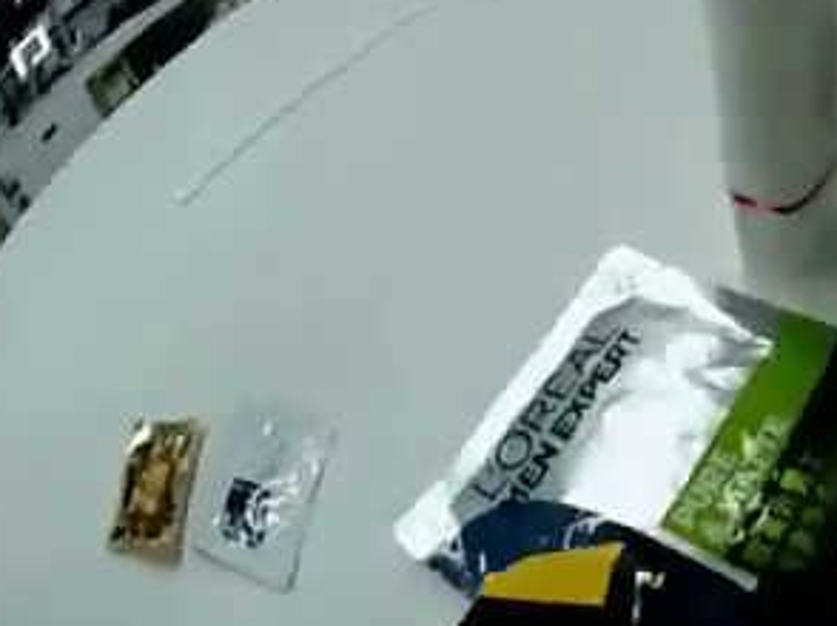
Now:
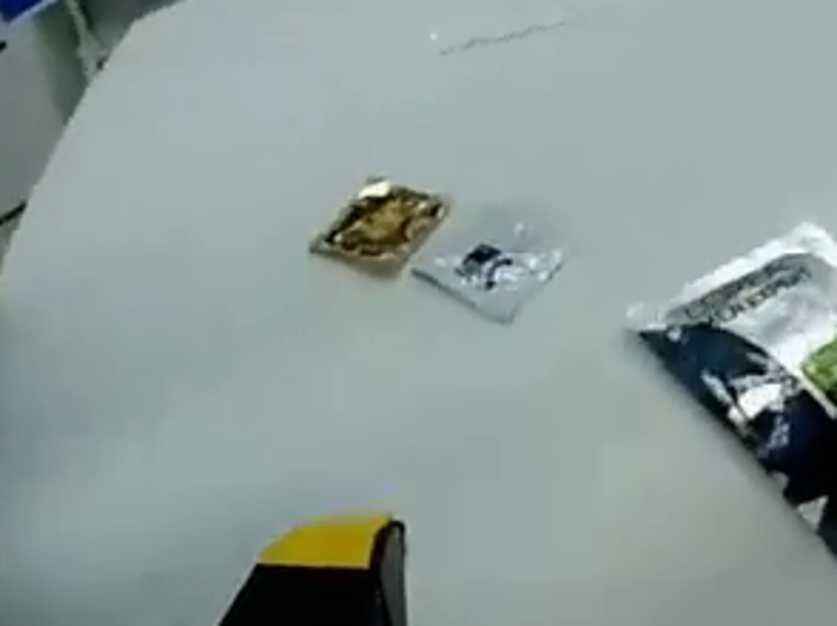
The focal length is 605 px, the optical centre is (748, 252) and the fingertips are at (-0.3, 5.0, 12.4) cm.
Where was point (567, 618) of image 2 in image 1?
out of view
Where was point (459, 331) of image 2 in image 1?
[242, 618]
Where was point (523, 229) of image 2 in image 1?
[272, 431]
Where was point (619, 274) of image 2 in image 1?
[393, 448]
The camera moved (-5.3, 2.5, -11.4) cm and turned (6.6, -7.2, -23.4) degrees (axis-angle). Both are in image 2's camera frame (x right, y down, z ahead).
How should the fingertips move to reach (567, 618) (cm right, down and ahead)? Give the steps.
Same point in image 1: out of view, so can't triangulate
Depth by eye ≈ 16.0 cm
Right of the camera ≈ -5.7 cm
Down from the camera ≈ 11.6 cm
Offset = (right, down, depth) - fingertips = (-5.7, 11.6, 16.0) - (-0.3, 5.0, 12.4) = (-5.4, 6.6, 3.6) cm
Between the fingers? no
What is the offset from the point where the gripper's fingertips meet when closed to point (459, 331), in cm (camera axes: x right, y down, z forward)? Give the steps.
Same point in image 1: (242, 618)
Lens distortion: too large to triangulate
Depth by eye ≈ 23.9 cm
Right of the camera ≈ -12.5 cm
Down from the camera ≈ 3.4 cm
Offset = (right, down, depth) - fingertips = (-12.5, 3.4, 23.9) - (-0.3, 5.0, 12.4) = (-12.2, -1.6, 11.5) cm
Between the fingers? no
